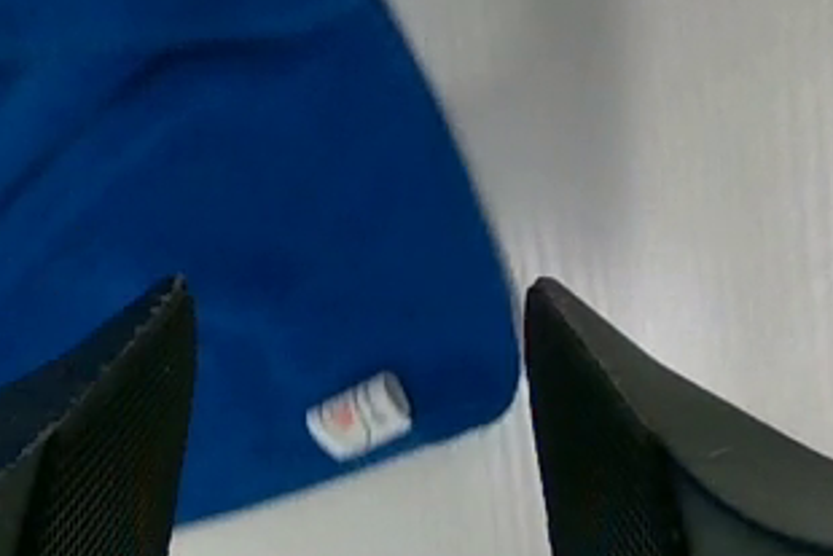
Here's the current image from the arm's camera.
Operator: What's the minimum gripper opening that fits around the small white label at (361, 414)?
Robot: 1.6 cm
